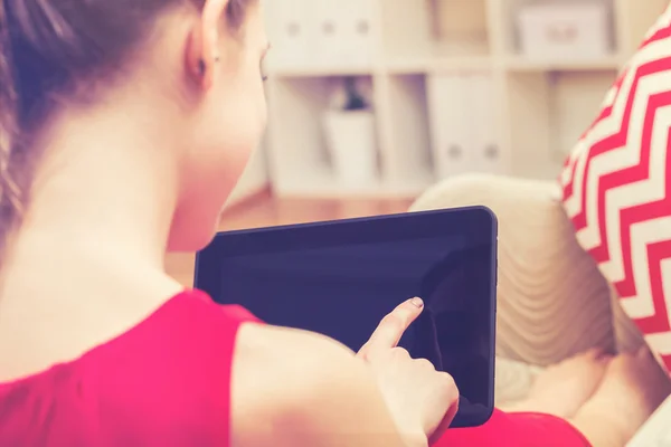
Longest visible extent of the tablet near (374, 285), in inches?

roughly 9.4 in

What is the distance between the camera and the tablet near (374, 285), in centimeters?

roughly 129.1 cm

